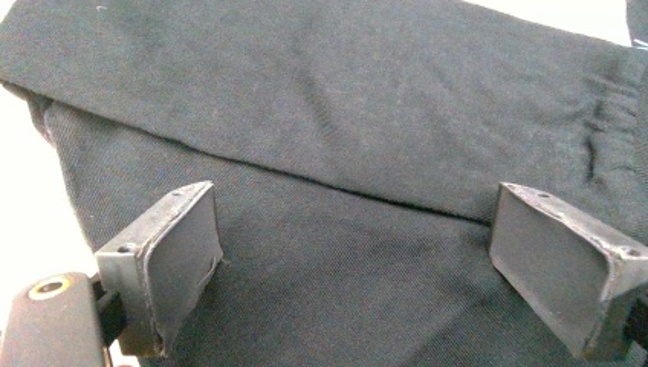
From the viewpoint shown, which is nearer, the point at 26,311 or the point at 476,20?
the point at 26,311

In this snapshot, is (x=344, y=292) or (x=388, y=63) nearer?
(x=344, y=292)

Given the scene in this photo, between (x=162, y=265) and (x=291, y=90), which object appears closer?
(x=162, y=265)

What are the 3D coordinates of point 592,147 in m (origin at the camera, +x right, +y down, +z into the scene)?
(0.120, -0.016, 0.147)

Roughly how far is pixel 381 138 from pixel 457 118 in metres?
0.039

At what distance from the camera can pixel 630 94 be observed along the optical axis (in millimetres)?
162

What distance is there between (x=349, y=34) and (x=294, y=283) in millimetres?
129

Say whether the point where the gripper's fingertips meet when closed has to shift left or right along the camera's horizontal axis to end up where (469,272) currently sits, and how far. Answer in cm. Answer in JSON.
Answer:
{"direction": "right", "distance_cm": 3.8}

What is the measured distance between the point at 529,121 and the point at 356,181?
91 mm

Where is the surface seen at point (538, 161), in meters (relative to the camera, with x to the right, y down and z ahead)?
(0.091, -0.009, 0.139)

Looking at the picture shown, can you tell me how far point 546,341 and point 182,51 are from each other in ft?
0.609

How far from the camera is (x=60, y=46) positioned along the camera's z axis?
0.501 ft

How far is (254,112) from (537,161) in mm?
122

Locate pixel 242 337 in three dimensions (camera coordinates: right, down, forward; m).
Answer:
(-0.024, 0.045, 0.096)

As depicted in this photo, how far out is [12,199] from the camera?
0.129 meters

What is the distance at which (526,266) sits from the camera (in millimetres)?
87

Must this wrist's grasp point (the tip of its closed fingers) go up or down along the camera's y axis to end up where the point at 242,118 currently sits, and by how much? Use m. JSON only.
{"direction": "up", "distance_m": 0.035}

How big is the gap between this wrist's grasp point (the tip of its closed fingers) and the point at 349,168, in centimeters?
2.0

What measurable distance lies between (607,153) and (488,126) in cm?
5.0

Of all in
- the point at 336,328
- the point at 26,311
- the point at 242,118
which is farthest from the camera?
the point at 242,118

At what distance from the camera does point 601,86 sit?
0.165m

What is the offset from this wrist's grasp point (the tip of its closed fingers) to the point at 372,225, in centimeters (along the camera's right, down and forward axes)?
(0.7, 0.7, 0.4)

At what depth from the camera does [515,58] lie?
17.1cm

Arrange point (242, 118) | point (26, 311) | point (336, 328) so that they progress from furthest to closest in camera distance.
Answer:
point (242, 118)
point (336, 328)
point (26, 311)

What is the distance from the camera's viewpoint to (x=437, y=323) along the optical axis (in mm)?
99

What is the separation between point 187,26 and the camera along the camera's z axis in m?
0.165

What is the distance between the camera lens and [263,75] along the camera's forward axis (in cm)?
15.8
